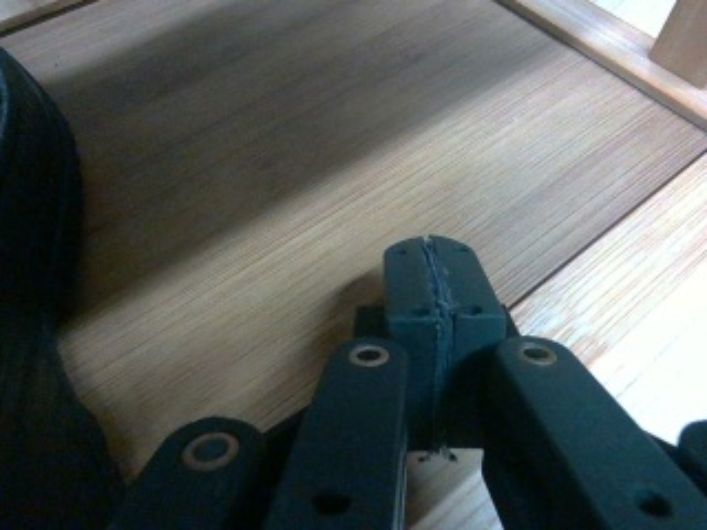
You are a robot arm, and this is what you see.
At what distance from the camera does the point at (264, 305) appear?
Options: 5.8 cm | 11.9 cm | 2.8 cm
11.9 cm
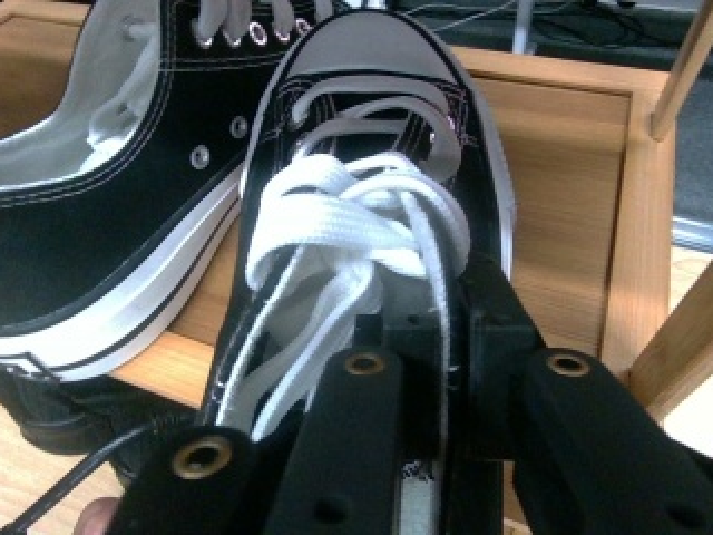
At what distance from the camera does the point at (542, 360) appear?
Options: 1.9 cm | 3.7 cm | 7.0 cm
7.0 cm
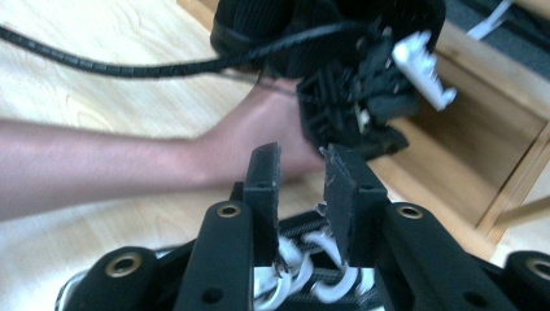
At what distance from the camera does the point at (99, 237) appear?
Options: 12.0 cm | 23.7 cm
23.7 cm
